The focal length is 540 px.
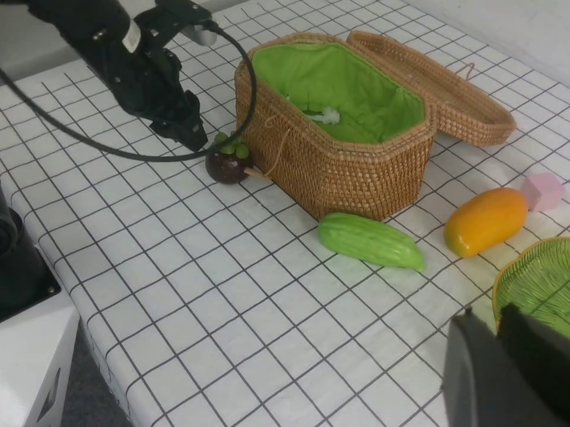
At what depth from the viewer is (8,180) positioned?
0.74 metres

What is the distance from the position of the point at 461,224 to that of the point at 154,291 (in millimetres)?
361

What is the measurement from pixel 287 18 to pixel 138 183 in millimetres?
508

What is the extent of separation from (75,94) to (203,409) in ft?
1.91

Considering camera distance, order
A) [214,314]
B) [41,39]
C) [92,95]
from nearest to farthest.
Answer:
1. [214,314]
2. [92,95]
3. [41,39]

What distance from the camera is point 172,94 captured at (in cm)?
52.4

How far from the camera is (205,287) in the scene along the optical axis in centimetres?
61.9

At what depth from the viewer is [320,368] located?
0.55m

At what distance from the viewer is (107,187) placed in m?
0.73

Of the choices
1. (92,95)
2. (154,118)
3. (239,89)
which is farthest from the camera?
(92,95)

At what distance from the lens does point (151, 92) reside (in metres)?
0.51

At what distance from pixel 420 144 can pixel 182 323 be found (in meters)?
0.33

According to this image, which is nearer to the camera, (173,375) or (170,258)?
(173,375)

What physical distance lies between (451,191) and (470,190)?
26 mm

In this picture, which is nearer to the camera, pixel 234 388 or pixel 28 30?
pixel 234 388

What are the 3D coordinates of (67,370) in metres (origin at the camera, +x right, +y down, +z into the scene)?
(-0.256, 0.185, 0.636)

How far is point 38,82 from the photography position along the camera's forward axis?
902mm

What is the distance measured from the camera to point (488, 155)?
0.79 meters

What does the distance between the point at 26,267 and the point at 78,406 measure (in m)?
0.86

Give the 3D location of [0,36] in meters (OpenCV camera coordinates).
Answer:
(-0.530, -0.330, 1.017)

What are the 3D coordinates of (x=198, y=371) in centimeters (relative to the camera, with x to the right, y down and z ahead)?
(-8.8, 16.0, 54.8)

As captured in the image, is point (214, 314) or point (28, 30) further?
point (28, 30)

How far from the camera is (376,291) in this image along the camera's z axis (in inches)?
24.32
